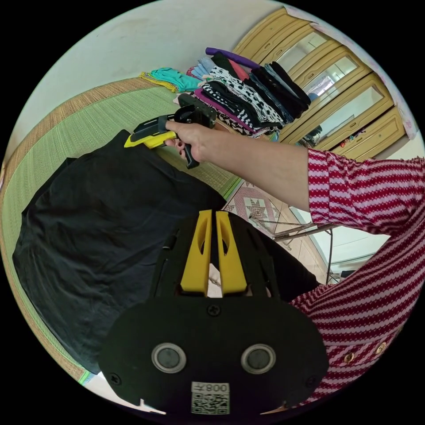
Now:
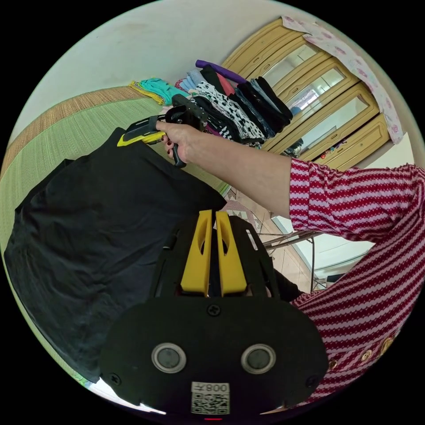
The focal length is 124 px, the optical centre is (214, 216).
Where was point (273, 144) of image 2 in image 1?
[292, 130]
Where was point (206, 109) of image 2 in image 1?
[222, 93]
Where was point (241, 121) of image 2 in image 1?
[259, 104]
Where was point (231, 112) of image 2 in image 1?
[248, 95]
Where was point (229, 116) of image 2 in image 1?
[246, 99]
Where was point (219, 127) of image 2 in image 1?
[237, 111]
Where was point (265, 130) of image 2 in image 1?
[283, 115]
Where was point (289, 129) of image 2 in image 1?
[307, 115]
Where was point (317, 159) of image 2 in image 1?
[336, 147]
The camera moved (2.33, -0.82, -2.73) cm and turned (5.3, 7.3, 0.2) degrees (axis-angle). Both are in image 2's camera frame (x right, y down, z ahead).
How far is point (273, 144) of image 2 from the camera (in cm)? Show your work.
Match in image 1: (292, 130)
Lens distortion: too large to triangulate
Depth ≈ 192.3 cm
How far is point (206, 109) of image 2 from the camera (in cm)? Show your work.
Match in image 1: (222, 93)
Lens distortion: too large to triangulate
Depth ≈ 63.5 cm
